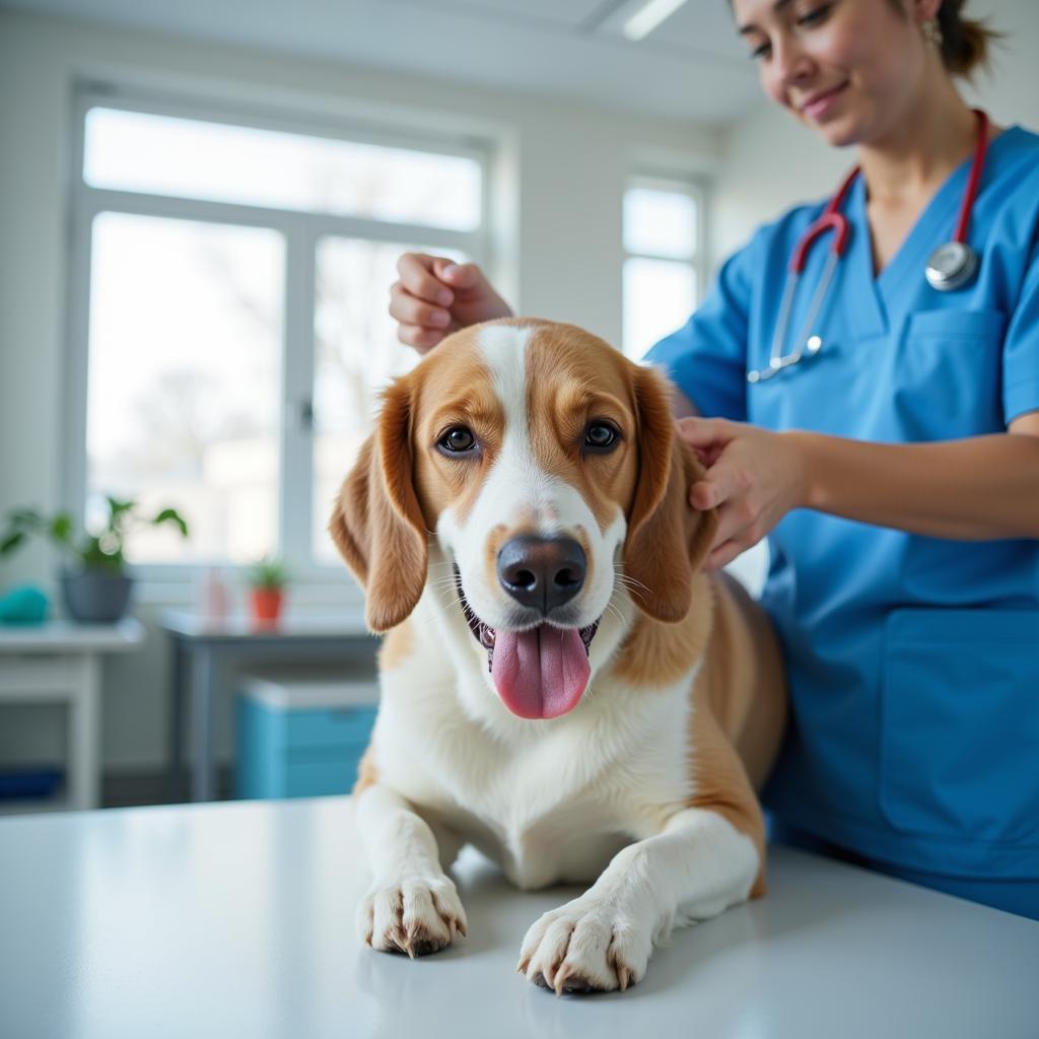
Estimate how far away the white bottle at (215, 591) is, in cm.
380.5
